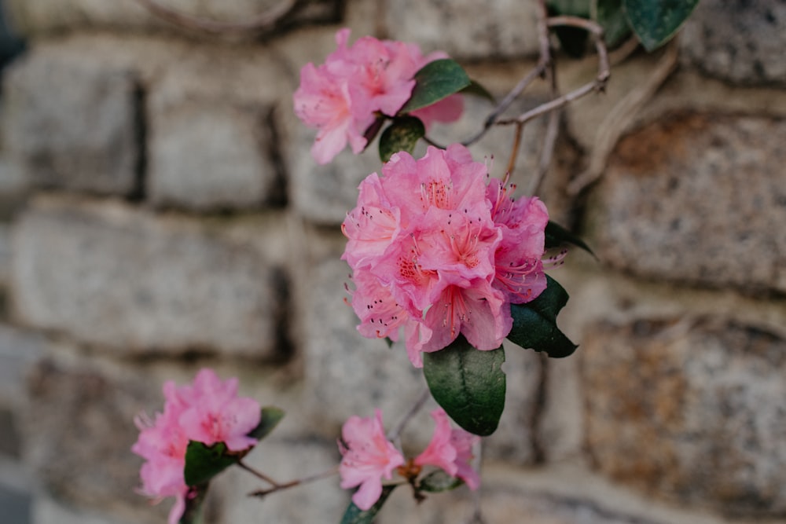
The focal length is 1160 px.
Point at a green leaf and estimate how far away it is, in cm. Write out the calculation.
Location: (468, 384)
Opposite edges: (446, 347), (494, 430)
Span in pixels = sqrt((494 - 446)^2 + (430 - 347)^2) = 96 px
Actual span: about 3.9 cm
Depth = focal length * actual span / span in pixels = 1160 * 3.9 / 96 = 47.1 cm
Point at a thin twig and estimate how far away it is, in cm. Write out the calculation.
Location: (622, 120)
Opposite edges: (569, 194), (676, 45)
Span in pixels = sqrt((676 - 569)^2 + (194 - 45)^2) = 183 px
Actual span: about 10.1 cm
Depth = focal length * actual span / span in pixels = 1160 * 10.1 / 183 = 64.0 cm
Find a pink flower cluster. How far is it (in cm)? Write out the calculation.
Location: (442, 252)
Opposite edges: (383, 166), (504, 337)
Span in pixels = sqrt((504 - 383)^2 + (337 - 166)^2) = 209 px
Actual span: about 8.5 cm
Depth = focal length * actual span / span in pixels = 1160 * 8.5 / 209 = 47.2 cm
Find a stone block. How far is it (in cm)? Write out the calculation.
Location: (146, 280)
Opposite edges: (14, 254), (283, 309)
Span in pixels = sqrt((283 - 14)^2 + (309 - 254)^2) = 275 px
Actual span: about 18.7 cm
Depth = focal length * actual span / span in pixels = 1160 * 18.7 / 275 = 78.9 cm
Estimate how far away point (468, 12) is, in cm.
65.6
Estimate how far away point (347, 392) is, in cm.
72.0
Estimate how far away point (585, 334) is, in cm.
66.4
